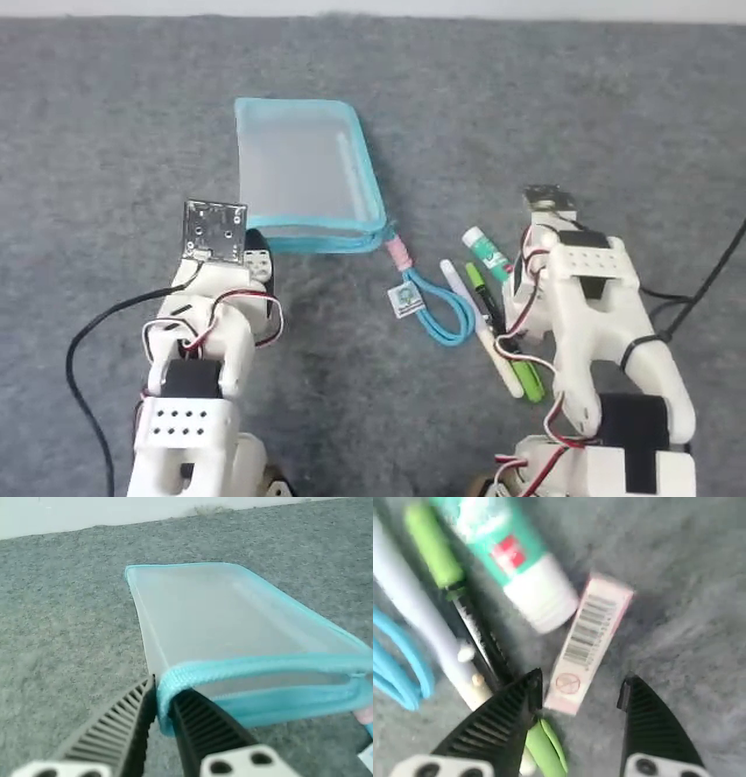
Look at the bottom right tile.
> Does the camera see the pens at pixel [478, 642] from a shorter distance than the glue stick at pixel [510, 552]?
no
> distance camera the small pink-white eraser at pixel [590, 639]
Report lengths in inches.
4.0 in
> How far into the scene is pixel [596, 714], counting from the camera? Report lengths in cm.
13.4 cm
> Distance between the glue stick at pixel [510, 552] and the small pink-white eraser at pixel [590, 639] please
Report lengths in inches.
1.7 in
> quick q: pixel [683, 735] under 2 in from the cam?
no
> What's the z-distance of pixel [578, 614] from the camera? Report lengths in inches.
3.8 in
